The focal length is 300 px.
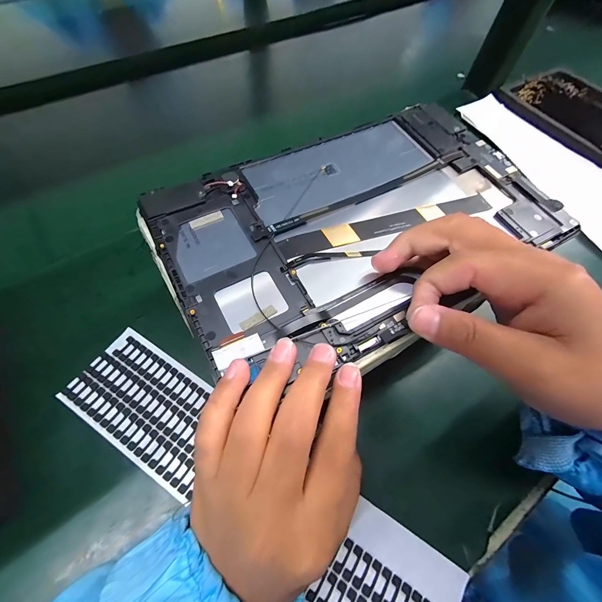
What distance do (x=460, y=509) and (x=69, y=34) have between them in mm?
1442

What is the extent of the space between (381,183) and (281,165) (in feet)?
0.230

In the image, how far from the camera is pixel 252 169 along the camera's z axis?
20.0 cm

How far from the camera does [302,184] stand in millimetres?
199

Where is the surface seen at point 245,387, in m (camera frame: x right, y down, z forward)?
(-0.024, 0.037, 0.127)

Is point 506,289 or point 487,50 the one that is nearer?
point 506,289

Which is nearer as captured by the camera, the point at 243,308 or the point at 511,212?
the point at 243,308

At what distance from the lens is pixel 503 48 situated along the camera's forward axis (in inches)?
15.36

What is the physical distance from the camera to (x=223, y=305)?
156 millimetres

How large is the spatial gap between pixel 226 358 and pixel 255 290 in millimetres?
40

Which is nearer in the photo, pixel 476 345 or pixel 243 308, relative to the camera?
pixel 476 345

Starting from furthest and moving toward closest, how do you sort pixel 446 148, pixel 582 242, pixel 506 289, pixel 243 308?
pixel 582 242 → pixel 446 148 → pixel 243 308 → pixel 506 289

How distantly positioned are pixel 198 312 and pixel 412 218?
0.464ft

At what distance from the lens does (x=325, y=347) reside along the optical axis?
139 millimetres

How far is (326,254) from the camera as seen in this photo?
17.2 cm

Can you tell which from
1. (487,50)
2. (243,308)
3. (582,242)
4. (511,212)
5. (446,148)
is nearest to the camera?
(243,308)

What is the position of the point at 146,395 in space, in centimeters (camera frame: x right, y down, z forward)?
(-12.2, 7.4, 23.5)

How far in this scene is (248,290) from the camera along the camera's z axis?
0.160 meters

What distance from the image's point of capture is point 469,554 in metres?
0.200

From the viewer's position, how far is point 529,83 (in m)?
0.441

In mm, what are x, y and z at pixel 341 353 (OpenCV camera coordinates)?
(20, 26, 146)

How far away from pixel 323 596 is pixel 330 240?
221 millimetres

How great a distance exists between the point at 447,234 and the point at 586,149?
0.414m
